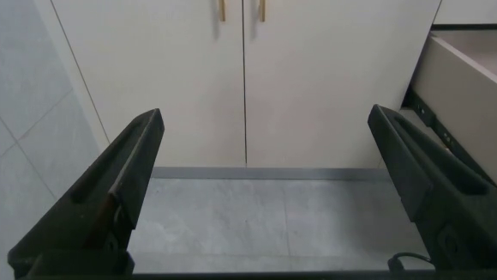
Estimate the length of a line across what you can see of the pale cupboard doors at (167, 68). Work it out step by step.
Actual size ≈ 39.8 cm
Endpoints: (80, 68), (243, 68)
Size in the image = 243 - 80 = 163 px
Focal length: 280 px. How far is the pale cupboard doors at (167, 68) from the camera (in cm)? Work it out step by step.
Depth = focal length * actual size / size in the image = 280 * 39.8 / 163 = 68.4 cm
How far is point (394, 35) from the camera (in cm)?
61.0
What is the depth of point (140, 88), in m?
0.712
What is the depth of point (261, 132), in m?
0.802
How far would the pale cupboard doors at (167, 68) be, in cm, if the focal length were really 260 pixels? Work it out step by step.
Depth = focal length * actual size / size in the image = 260 * 39.8 / 163 = 63.5 cm
